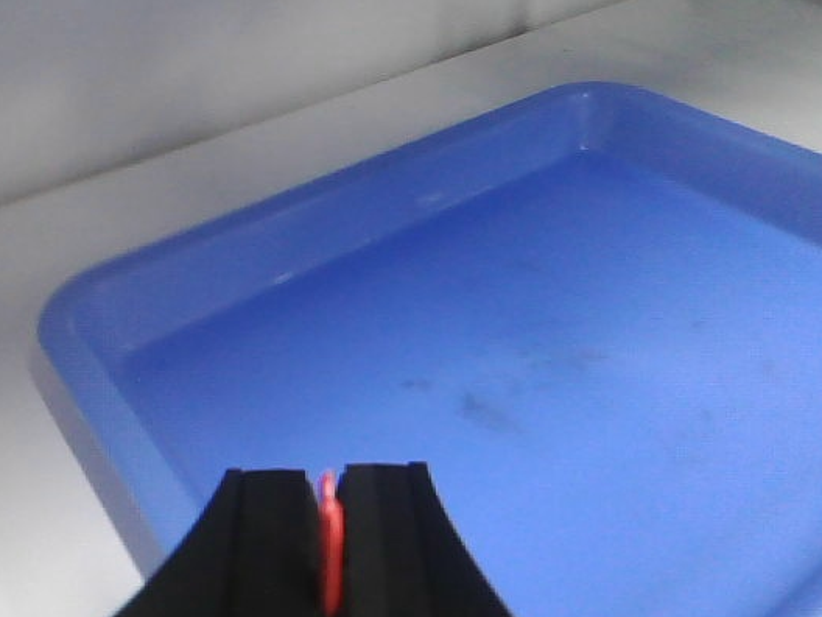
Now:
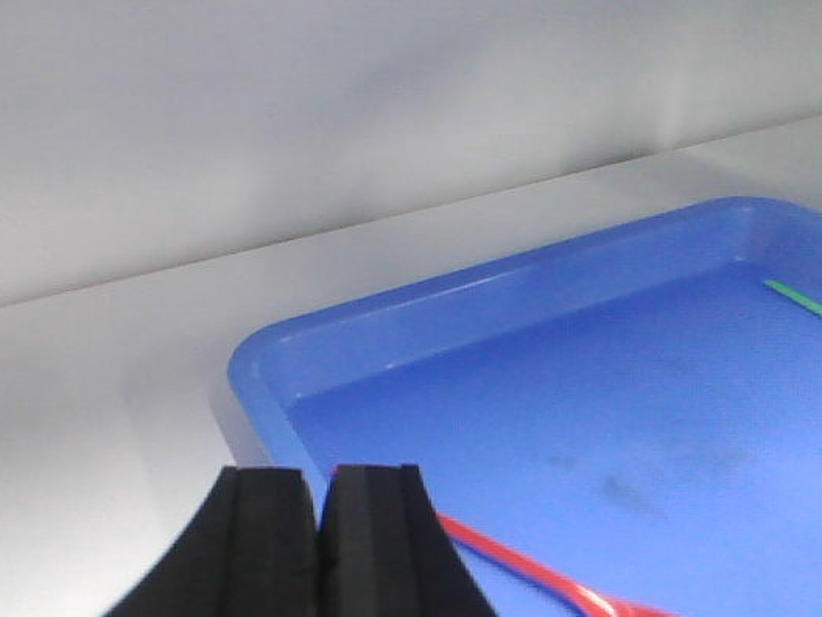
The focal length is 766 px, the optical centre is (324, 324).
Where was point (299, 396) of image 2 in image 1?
[131, 347]
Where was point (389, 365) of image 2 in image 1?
[231, 299]
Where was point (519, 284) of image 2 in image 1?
[363, 195]
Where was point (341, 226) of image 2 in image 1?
[172, 148]
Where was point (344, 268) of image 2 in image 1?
[178, 195]
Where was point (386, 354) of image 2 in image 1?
[226, 288]
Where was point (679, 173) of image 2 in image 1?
[521, 63]
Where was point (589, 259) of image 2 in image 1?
[434, 161]
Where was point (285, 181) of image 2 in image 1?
[98, 100]
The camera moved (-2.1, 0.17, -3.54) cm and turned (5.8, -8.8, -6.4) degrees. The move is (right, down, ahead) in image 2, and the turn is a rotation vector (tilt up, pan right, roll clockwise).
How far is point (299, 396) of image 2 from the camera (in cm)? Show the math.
Same point in image 1: (131, 347)
Lens distortion: small
With the camera's turn undone = (131, 347) rotated by (-5.8, 8.8, 6.4) degrees = (246, 409)
Parallax in x = 246 − 299 = -53 px
Pixels from centre = 246 − 324 = -78 px
Depth = (focal length × move right − pixels from centre × move ahead) ÷ parallax = (766 × (-2.1) − (-78) × (-3.54)) ÷ (-53) = (-1608.6 − 276.12) ÷ (-53) = -1884.72 ÷ (-53) = 35.6 cm
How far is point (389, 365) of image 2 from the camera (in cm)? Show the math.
Same point in image 1: (231, 299)
Lens distortion: small
With the camera's turn undone = (231, 299) rotated by (-5.8, 8.8, 6.4) degrees = (348, 373)
Parallax in x = 348 − 389 = -41 px
Pixels from centre = 348 − 324 = 24 px
Depth = (focal length × move right − pixels from centre × move ahead) ÷ parallax = (766 × (-2.1) − 24 × (-3.54)) ÷ (-41) = (-1608.6 − (-84.96)) ÷ (-41) = -1523.64 ÷ (-41) = 37.2 cm
